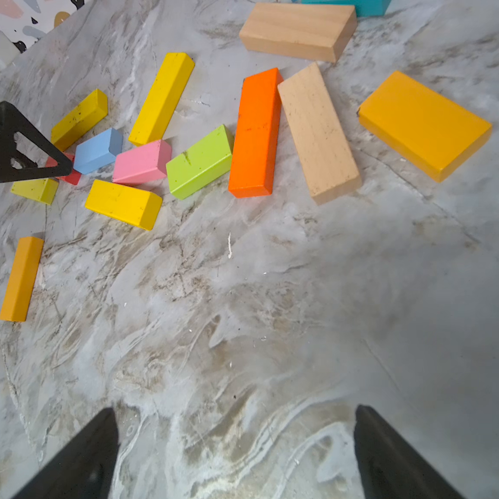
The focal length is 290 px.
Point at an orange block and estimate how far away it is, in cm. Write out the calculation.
Position in the image: (259, 112)
Opposite edges: (249, 196), (262, 72)
Span in the image = sqrt((262 - 249)^2 + (196 - 72)^2) = 125 px
Physical span ≈ 9.0 cm
Depth = focal length * physical span / span in the image = 290 * 9.0 / 125 = 20.9 cm
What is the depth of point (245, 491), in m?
0.168
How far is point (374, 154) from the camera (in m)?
0.176
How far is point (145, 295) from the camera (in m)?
0.244
